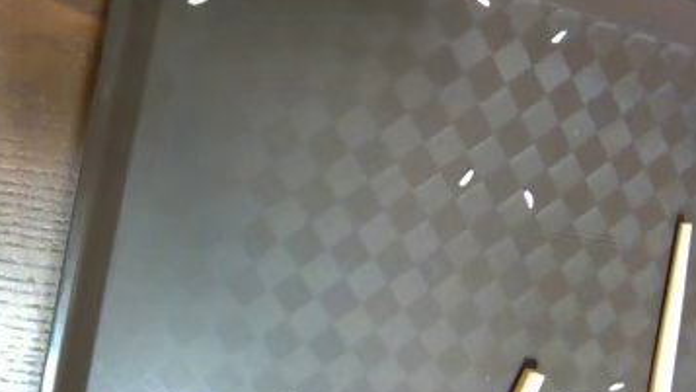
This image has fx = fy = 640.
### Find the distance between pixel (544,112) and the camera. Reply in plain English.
Approximately 249 mm.

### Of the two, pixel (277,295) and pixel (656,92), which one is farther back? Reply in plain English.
Pixel (656,92), I'd say.

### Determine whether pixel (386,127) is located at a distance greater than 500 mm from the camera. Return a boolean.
false

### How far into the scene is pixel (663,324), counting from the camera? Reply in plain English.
The depth is 285 mm.

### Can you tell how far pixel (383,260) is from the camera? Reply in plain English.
Its depth is about 235 mm.

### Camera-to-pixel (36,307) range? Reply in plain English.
Estimated at 194 mm.

